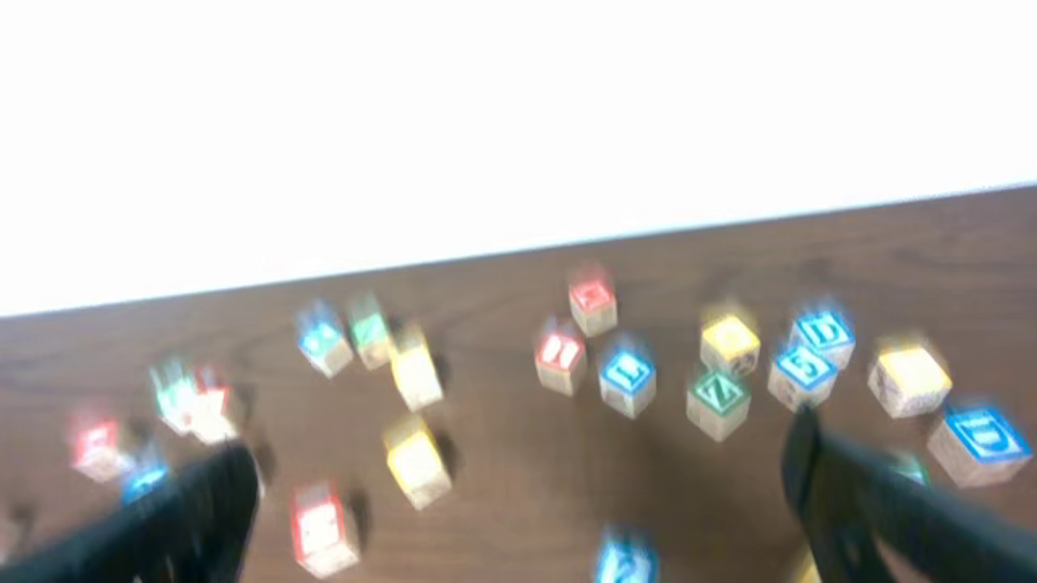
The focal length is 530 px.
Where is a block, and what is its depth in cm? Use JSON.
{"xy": [977, 446], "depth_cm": 29.9}
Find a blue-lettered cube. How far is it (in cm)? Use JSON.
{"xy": [822, 331], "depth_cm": 37.6}
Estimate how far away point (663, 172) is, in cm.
48.1
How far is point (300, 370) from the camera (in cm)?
49.5
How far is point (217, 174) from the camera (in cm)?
49.8
